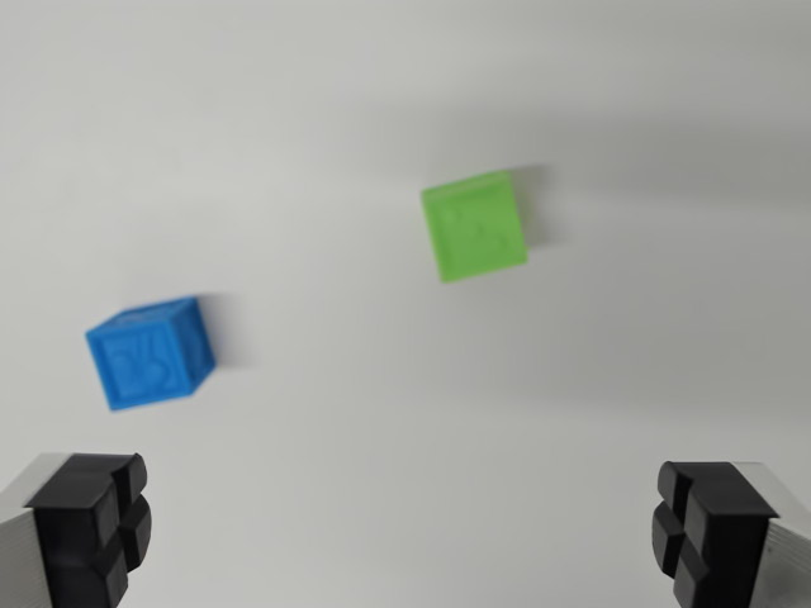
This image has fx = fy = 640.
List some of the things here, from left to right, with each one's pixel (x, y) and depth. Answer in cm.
1. blue cube: [157, 352], 40.0 cm
2. green cube: [474, 224], 38.0 cm

